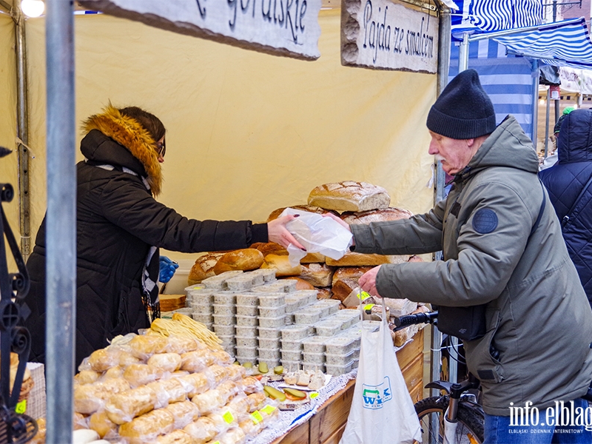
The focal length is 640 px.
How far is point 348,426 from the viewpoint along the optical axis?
10.1 feet

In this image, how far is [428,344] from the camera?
4.92 metres

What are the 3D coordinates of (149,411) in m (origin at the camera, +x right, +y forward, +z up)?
(-0.52, 2.26, -0.67)

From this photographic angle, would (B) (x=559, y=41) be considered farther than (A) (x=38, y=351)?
Yes

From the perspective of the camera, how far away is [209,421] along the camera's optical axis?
2.32 meters

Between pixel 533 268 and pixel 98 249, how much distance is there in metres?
2.04

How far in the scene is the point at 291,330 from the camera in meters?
3.29

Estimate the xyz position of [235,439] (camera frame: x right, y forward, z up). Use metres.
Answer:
(-0.22, 2.33, -0.80)

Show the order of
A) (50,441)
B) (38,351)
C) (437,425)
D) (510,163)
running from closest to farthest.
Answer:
1. (50,441)
2. (510,163)
3. (38,351)
4. (437,425)

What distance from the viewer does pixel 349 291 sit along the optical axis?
4.30m

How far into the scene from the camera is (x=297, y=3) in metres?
2.31

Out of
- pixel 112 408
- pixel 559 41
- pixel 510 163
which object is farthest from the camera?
pixel 559 41

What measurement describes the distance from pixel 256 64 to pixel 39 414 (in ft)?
11.9

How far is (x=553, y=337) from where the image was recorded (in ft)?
8.40

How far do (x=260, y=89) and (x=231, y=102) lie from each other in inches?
10.6

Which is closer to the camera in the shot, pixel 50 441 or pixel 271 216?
pixel 50 441

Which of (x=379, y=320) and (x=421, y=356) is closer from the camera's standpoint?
(x=379, y=320)

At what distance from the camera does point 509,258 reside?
2.44m

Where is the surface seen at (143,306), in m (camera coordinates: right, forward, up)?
(-0.81, 3.37, -0.45)

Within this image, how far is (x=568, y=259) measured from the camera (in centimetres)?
268

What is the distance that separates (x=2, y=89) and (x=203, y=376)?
348 cm

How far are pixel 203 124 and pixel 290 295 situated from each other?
2225 millimetres

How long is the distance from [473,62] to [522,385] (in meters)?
5.78
